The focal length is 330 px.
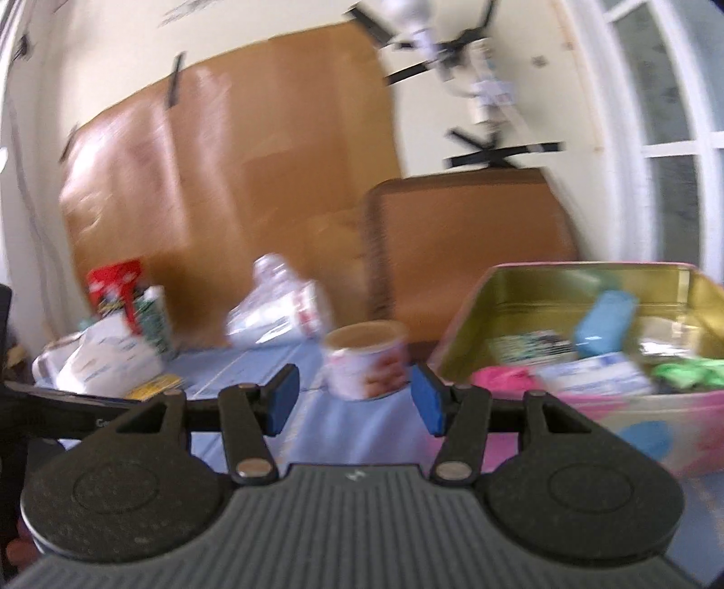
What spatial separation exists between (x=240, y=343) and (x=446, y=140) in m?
0.48

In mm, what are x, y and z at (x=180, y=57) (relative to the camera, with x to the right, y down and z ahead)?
(-351, -474, 495)

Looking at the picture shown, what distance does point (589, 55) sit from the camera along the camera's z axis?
0.40 m

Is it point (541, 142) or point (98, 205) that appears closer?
point (541, 142)

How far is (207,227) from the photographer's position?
1.900 feet

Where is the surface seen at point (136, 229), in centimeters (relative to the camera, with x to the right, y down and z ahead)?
(-44.7, -12.8, 58.4)

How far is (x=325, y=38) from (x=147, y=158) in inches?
16.17

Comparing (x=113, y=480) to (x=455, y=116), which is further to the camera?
(x=455, y=116)

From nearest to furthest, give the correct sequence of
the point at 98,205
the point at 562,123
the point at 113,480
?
1. the point at 113,480
2. the point at 562,123
3. the point at 98,205

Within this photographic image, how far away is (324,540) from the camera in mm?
40

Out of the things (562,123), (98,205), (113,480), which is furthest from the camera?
(98,205)

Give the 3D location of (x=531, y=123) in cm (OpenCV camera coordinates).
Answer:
(32.1, -30.3, 49.2)

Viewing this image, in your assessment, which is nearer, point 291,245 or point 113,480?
point 113,480

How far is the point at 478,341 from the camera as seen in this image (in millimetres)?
341

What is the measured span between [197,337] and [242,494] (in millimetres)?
658

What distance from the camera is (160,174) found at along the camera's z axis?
0.55 m

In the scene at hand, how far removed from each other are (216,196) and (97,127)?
0.39m

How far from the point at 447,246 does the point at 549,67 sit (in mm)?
430

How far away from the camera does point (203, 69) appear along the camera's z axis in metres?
0.50

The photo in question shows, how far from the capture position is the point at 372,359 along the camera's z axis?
30.7 centimetres

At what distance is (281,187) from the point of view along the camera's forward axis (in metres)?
0.55

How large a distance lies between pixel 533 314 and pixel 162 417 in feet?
1.45

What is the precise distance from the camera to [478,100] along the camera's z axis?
0.44 m
